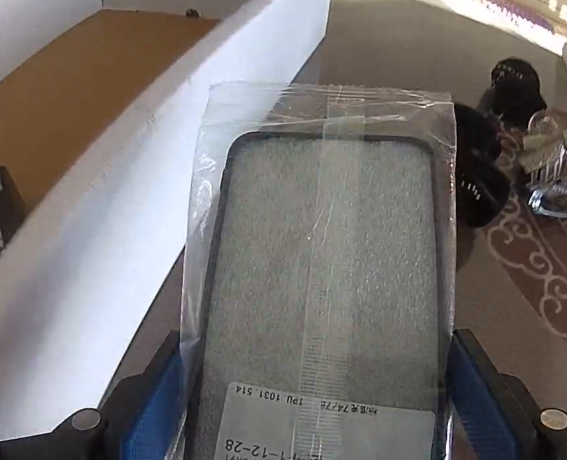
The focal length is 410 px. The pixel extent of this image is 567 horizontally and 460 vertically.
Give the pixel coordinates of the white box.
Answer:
(191, 113)

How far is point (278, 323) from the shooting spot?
121 millimetres

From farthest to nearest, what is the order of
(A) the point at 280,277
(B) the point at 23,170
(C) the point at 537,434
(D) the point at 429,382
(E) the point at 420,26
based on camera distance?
(E) the point at 420,26, (B) the point at 23,170, (A) the point at 280,277, (D) the point at 429,382, (C) the point at 537,434

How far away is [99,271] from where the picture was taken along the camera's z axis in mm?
157

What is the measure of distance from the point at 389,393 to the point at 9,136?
36.5cm

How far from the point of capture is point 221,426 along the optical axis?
0.344 ft

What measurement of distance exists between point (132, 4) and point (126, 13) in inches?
0.61

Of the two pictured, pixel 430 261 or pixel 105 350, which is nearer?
pixel 430 261

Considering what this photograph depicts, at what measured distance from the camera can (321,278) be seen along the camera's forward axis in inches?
5.01

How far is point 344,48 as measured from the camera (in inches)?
16.15

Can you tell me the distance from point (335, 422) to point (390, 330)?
0.104ft

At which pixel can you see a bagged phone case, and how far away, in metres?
(327, 300), 0.123 metres

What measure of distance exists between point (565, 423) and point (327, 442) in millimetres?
63

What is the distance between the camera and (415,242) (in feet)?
0.424

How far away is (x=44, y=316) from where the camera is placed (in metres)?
0.126

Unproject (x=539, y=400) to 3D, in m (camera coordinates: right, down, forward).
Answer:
(0.145, 0.100, 0.188)

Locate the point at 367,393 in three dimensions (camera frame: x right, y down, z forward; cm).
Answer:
(2.3, 4.6, 10.7)

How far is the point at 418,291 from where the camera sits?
0.396 feet
